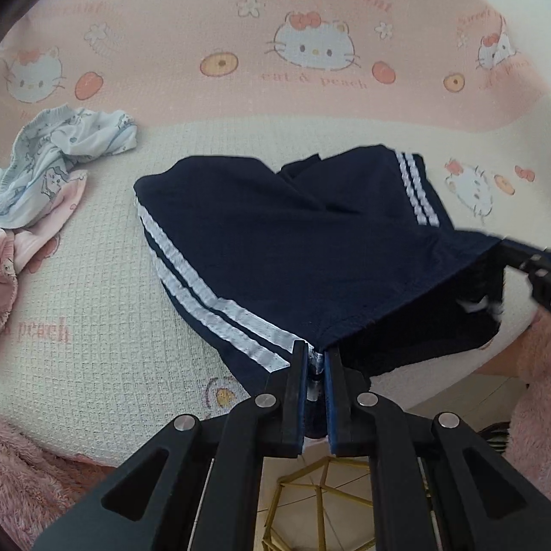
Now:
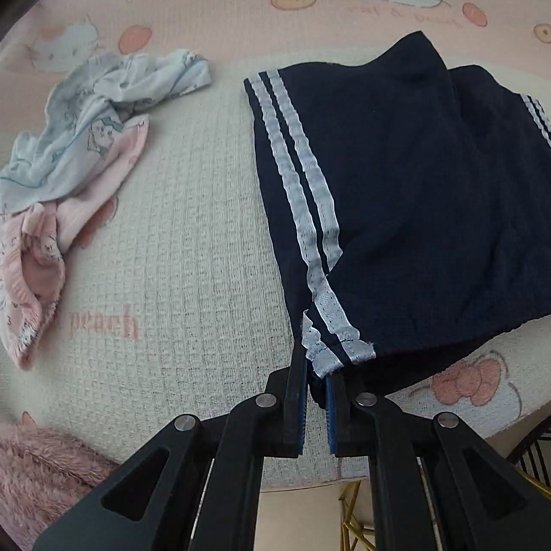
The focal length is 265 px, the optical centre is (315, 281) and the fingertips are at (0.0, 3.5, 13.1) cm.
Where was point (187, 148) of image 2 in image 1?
[111, 203]
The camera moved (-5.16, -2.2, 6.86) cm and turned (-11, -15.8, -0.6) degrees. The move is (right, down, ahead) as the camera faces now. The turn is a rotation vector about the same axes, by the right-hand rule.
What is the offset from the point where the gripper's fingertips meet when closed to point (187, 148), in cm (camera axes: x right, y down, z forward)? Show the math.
In image 1: (111, 203)
Lens distortion: too large to triangulate
Depth by eye ≈ 18.7 cm
Right of the camera ≈ -11.0 cm
Down from the camera ≈ -11.3 cm
From the fingertips = (right, down, depth) - fingertips = (-11.0, -11.3, 18.7) - (0.0, 3.5, 13.1) = (-11.0, -14.8, 5.6) cm
Is that point where the fingertips would close? no
